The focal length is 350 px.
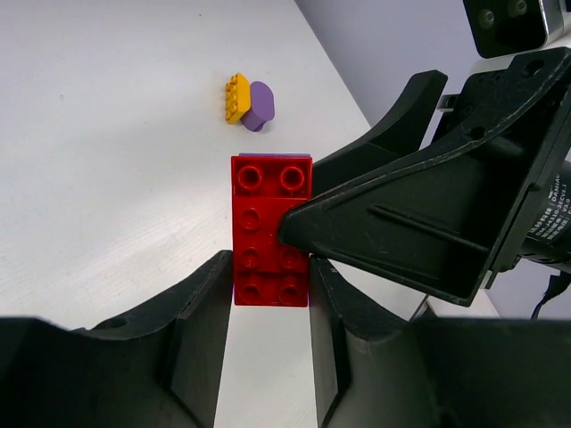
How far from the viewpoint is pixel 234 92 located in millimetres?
461

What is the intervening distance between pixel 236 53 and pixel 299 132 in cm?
15.0

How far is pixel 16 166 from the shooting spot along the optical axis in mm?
311

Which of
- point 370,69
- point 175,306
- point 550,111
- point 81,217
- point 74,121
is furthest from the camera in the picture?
point 370,69

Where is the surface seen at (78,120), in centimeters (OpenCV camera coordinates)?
(-21.0, -10.2, 35.6)

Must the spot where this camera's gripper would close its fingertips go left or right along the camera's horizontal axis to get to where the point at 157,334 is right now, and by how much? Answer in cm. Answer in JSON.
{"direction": "left", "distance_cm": 1.7}

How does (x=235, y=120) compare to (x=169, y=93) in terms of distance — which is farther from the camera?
(x=235, y=120)

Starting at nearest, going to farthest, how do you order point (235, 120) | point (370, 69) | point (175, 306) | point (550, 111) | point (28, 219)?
point (175, 306) → point (550, 111) → point (28, 219) → point (235, 120) → point (370, 69)

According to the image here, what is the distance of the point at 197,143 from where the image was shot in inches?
17.01

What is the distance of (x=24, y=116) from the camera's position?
12.90 inches

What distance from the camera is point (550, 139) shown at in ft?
0.412

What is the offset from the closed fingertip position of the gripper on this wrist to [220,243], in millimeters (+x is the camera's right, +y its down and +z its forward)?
(-65, 11, 256)

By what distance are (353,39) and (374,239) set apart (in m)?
0.648

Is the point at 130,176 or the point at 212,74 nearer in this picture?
the point at 130,176

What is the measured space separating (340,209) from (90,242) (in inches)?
11.14

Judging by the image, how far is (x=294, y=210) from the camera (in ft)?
0.423

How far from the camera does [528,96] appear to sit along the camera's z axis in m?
0.123

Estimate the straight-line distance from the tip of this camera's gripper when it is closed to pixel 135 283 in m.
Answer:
0.238

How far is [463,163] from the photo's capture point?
0.134 m

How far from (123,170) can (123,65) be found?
0.137m

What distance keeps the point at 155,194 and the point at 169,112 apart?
0.111m

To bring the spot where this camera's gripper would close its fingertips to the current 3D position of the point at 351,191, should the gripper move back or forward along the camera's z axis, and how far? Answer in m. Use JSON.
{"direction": "back", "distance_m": 0.020}

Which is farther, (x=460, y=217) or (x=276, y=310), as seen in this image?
(x=276, y=310)

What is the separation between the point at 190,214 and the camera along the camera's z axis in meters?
0.395

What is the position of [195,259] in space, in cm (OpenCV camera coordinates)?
(-9.4, 4.3, 38.2)

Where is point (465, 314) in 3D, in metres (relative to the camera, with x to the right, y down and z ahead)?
(0.348, 0.180, 0.656)

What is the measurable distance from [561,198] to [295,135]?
416 millimetres
